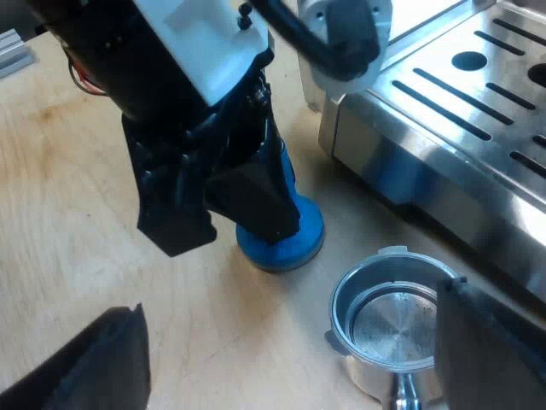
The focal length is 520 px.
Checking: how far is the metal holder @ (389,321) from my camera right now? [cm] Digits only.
24.1
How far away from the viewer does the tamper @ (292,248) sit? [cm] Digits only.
28.4
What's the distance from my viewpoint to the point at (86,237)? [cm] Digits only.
33.5
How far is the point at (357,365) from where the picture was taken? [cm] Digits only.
21.9
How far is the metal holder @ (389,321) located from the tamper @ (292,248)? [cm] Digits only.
6.8
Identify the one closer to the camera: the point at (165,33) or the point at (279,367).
point at (165,33)
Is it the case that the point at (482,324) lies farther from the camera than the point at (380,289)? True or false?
false
